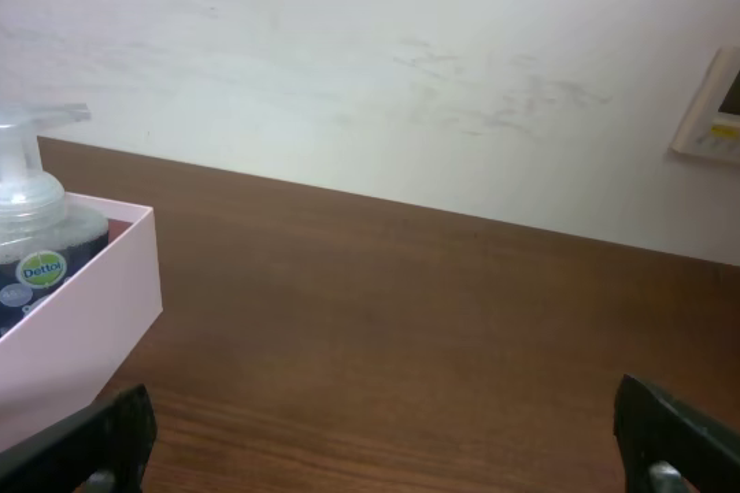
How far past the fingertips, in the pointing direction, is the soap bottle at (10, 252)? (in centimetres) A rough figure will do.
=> 14 cm
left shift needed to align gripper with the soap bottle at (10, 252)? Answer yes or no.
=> Yes
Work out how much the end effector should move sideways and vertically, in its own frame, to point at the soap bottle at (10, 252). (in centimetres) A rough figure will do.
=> Left 19 cm, down 3 cm
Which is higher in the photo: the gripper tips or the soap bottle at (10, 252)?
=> The soap bottle at (10, 252)
